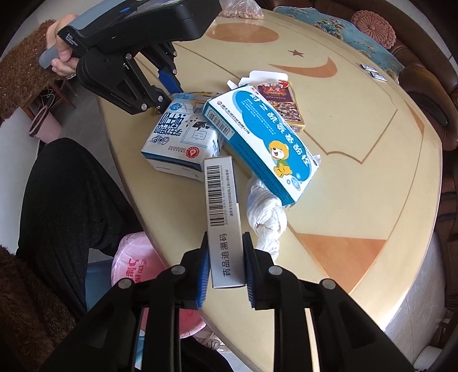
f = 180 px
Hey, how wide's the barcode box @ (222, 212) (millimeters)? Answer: 20
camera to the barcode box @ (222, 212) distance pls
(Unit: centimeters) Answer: 10.6
